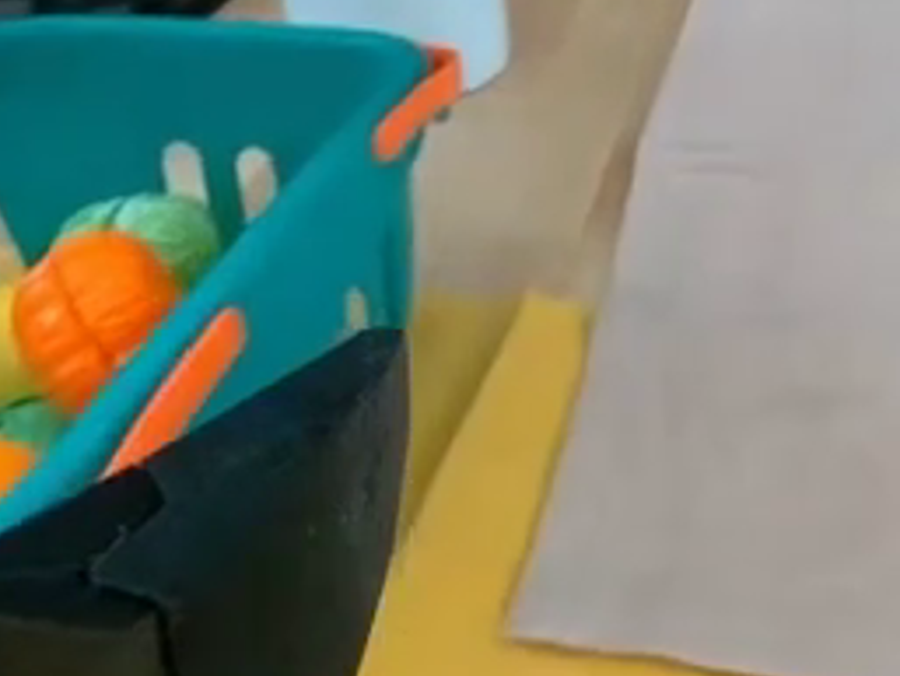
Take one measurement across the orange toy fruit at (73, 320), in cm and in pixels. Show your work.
Actual size ~ 4.2 cm
Edge pixels: (32, 366), (146, 242)
Size in pixels = sqrt((146 - 32)**2 + (366 - 242)**2) = 168 px
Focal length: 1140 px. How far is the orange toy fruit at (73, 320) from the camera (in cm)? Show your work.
Depth = focal length * actual size / size in pixels = 1140 * 4.2 / 168 = 28.5 cm
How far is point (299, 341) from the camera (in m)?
0.26
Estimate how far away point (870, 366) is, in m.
0.33
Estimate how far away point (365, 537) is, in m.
0.09
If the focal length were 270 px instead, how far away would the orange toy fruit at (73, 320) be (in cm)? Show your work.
Depth = focal length * actual size / size in pixels = 270 * 4.2 / 168 = 6.8 cm
